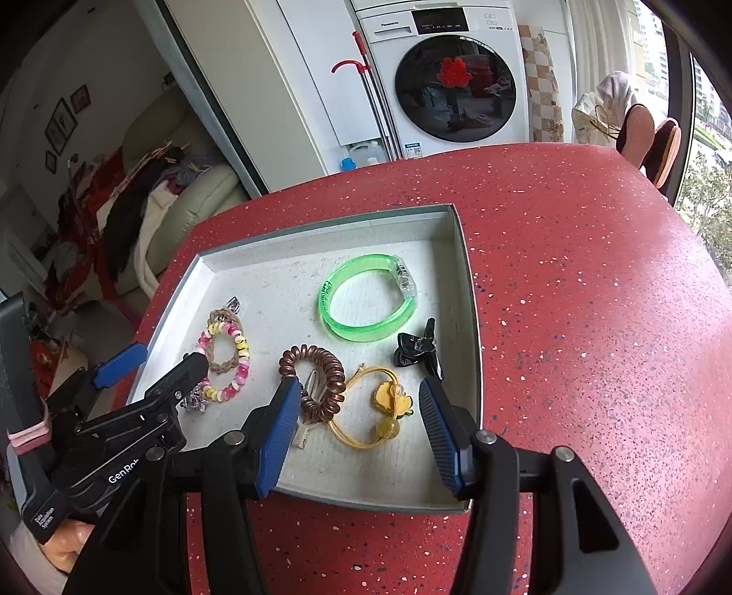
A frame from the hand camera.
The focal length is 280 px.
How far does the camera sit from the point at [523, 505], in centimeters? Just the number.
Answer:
10.8
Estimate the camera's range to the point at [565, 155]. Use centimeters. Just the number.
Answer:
26.3
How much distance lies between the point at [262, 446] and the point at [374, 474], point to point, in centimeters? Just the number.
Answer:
9.8
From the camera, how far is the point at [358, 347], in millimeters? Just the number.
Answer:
197
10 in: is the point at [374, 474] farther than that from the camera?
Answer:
no
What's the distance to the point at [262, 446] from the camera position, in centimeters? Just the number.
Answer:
7.2
